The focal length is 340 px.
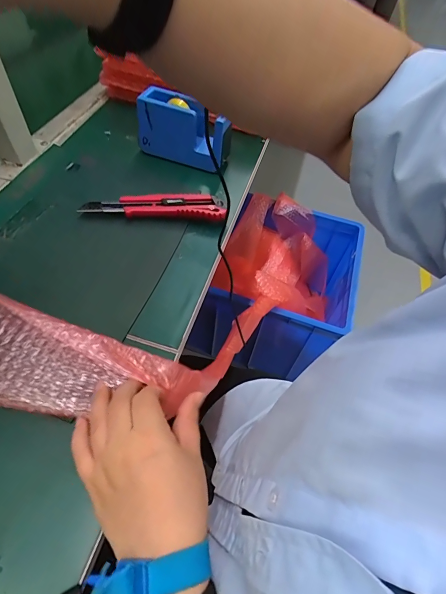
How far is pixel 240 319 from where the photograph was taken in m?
0.714

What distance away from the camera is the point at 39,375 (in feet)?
0.986

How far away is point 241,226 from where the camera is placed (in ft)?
3.458

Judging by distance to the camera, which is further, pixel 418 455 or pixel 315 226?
pixel 315 226

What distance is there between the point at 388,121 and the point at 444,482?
0.201m

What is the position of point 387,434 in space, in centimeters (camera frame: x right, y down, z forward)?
(8.0, 6.7, 16.8)

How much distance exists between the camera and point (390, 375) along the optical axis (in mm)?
183

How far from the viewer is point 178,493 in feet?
0.747

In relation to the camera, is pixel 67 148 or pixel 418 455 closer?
pixel 418 455

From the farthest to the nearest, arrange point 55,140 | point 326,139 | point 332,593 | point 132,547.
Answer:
point 55,140
point 326,139
point 132,547
point 332,593

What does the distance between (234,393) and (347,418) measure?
38.3 cm

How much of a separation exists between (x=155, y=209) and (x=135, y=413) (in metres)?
0.265

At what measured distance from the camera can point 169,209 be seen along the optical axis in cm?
43.3

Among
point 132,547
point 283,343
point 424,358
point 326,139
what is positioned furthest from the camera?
point 283,343

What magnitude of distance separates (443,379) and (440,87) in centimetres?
16.5

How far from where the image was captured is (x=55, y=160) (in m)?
0.498

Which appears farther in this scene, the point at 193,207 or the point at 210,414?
the point at 210,414

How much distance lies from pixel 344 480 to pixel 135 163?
0.477 m

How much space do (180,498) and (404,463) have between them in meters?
0.142

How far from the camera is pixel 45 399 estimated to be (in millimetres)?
289

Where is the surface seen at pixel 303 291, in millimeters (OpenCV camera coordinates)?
(265, -19, 1127)

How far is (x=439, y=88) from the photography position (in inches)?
7.86

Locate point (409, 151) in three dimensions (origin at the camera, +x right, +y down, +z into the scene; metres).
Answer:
(0.112, -0.088, 0.207)
